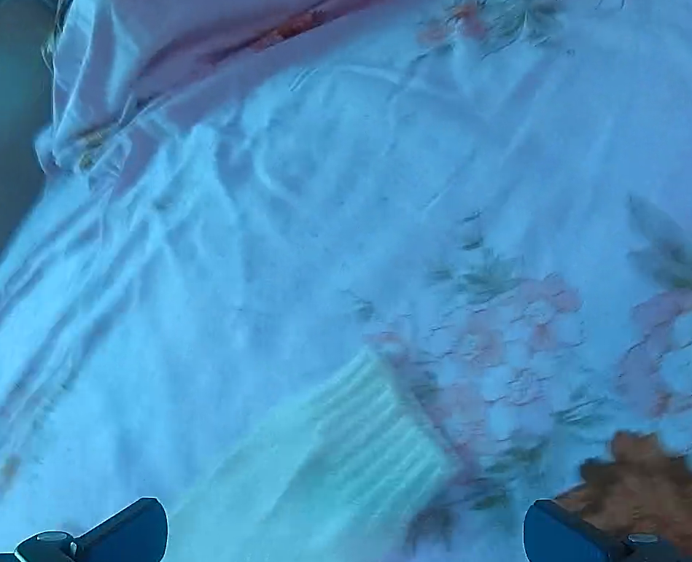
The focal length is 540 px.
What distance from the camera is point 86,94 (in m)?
0.579

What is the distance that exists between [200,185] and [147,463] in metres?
0.220

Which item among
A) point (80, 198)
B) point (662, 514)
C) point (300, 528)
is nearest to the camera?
point (662, 514)

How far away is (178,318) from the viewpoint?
326 mm

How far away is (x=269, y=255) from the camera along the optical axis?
304 millimetres

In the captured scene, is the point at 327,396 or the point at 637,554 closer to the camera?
the point at 637,554

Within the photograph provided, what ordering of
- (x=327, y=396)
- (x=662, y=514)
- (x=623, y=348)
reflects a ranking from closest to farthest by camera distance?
(x=662, y=514)
(x=623, y=348)
(x=327, y=396)

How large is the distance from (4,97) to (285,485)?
5.556ft

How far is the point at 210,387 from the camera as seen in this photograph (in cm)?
27.2

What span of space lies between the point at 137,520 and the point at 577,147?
8.80 inches

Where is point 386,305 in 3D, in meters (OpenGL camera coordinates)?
(0.018, -0.011, -0.235)

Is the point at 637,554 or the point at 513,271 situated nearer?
the point at 637,554

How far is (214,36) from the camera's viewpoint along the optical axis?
0.478 meters

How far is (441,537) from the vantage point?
0.531 ft

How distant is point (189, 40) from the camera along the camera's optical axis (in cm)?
47.9

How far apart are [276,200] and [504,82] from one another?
151 millimetres

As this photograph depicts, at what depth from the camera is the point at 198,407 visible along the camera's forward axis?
10.59 inches

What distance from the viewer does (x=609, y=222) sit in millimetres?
196

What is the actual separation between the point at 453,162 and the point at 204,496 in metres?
0.200

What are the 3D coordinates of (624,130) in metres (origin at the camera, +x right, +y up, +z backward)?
(0.123, 0.072, -0.216)

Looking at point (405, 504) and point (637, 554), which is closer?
point (637, 554)

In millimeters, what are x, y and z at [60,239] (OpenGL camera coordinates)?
(-352, 63, -612)

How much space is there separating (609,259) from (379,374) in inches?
3.97
